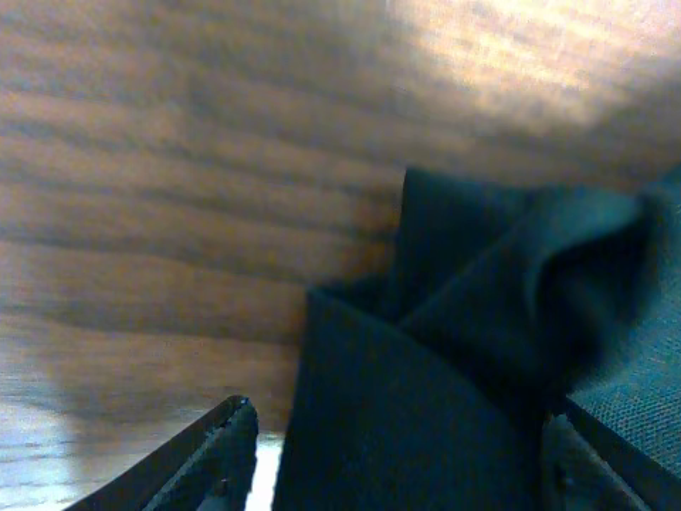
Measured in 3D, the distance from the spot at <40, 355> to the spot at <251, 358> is 0.043m.
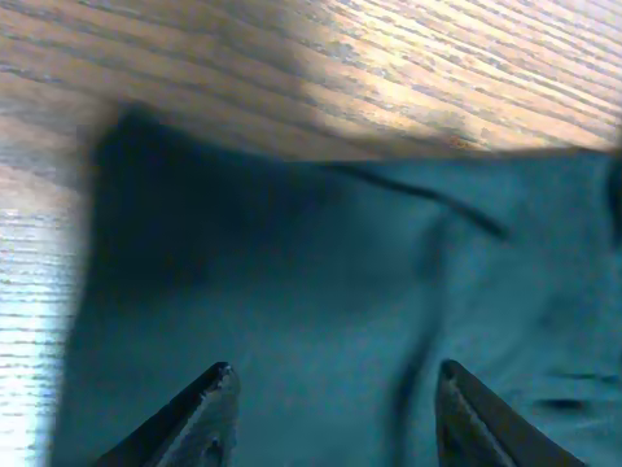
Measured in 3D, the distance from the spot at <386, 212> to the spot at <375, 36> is 0.075m.
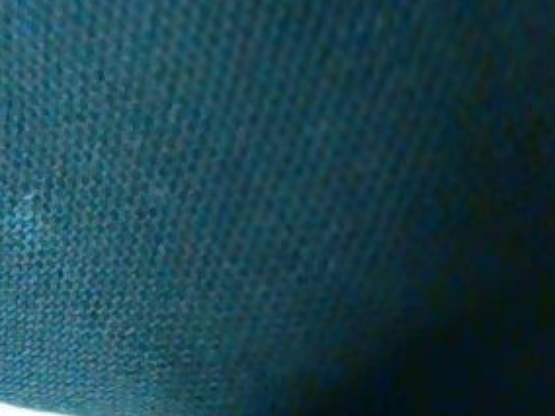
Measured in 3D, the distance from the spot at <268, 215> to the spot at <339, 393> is 0.025m.
